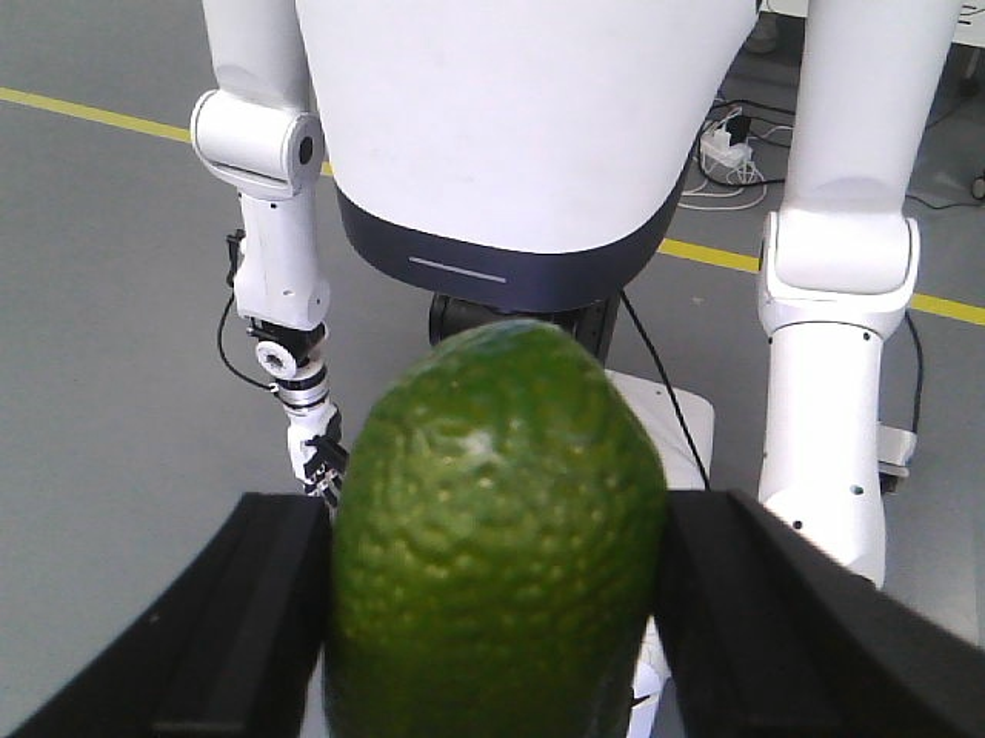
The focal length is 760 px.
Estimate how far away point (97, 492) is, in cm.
137.5
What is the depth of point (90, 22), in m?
2.802
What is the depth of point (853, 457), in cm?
49.4
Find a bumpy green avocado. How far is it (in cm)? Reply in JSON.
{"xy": [500, 523], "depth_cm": 10.0}
